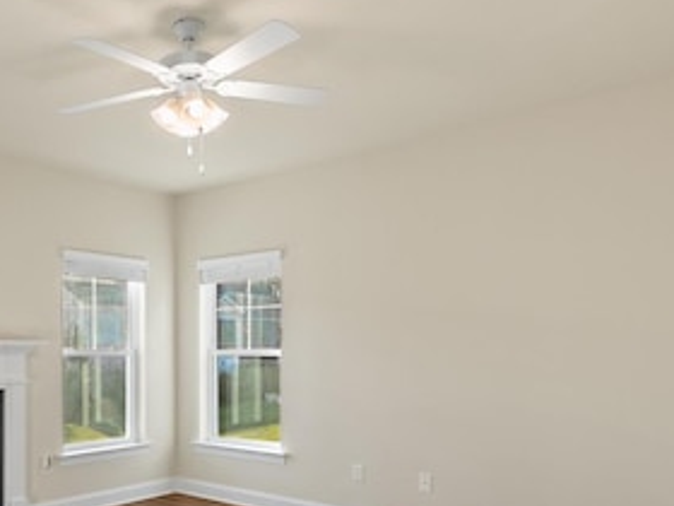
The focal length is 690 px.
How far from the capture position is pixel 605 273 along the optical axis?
4.34 metres

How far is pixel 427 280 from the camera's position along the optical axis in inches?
193

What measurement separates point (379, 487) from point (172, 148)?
2770 millimetres

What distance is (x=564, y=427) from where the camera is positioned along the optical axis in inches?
171

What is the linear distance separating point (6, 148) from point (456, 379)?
3405mm

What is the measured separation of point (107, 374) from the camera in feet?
17.9

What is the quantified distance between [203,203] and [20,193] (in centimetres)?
164

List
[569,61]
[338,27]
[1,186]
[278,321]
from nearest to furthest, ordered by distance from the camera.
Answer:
[338,27], [569,61], [1,186], [278,321]

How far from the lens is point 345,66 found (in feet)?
12.2

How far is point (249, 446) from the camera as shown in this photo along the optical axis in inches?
219

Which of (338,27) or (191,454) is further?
(191,454)

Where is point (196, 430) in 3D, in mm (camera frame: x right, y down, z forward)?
(-1225, 1552, 5821)

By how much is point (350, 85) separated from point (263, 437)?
2954 millimetres

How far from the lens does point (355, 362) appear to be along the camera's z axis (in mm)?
5107

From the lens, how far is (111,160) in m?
4.93

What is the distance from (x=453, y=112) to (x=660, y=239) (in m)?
1.32

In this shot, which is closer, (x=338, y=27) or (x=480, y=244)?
(x=338, y=27)

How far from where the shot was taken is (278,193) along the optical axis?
18.4 ft

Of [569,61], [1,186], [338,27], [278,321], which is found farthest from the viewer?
[278,321]

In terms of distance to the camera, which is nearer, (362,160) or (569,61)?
(569,61)

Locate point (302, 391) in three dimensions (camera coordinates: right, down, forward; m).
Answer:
(-0.28, 1.07, 5.31)

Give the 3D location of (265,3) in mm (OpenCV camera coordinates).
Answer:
(-317, -988, 2973)

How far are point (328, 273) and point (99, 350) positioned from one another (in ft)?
6.38
